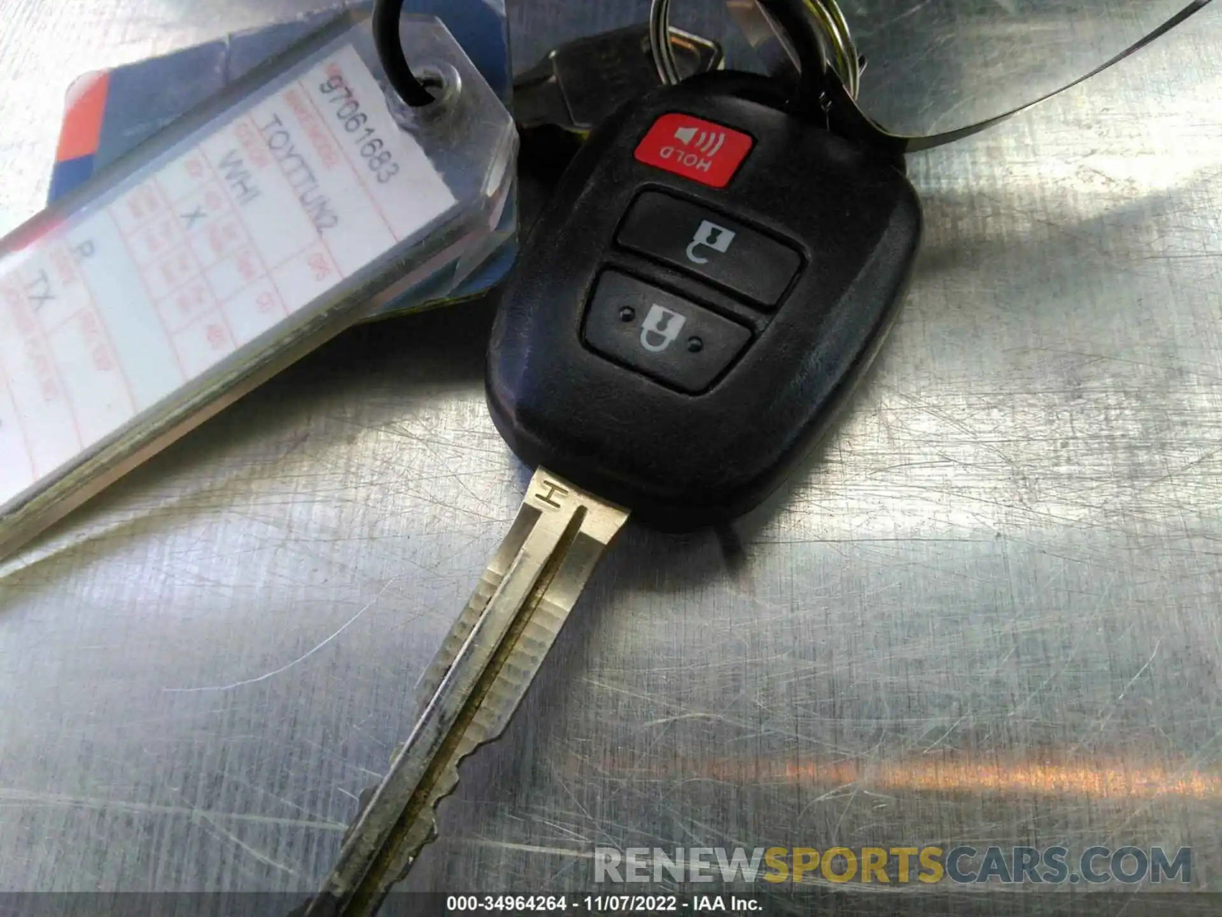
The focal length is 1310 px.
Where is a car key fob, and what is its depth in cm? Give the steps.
Location: (701, 300)
Endpoints: (568, 479), (825, 131)
Apparent size = sqrt((825 - 568)^2 + (479 - 131)^2) = 433 px
Physical size: about 4.7 cm
Distance from the camera = focal length * physical size / apparent size = 1310 * 4.7 / 433 = 14.2 cm
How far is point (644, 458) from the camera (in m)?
0.14
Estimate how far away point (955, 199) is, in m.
0.17
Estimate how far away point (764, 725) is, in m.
0.15
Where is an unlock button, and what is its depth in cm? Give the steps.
Location: (710, 247)
Endpoints: (629, 215), (791, 279)
Apparent size = sqrt((791 - 629)^2 + (279 - 215)^2) = 174 px
Physical size: about 1.9 cm
Distance from the camera = focal length * physical size / apparent size = 1310 * 1.9 / 174 = 14.3 cm
